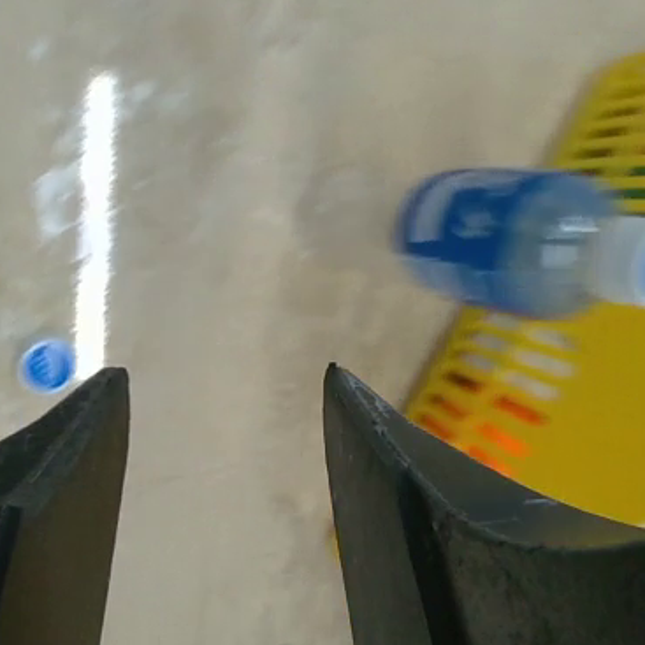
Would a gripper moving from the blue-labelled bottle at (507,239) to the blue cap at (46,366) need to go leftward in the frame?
yes
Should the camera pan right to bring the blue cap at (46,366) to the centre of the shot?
no
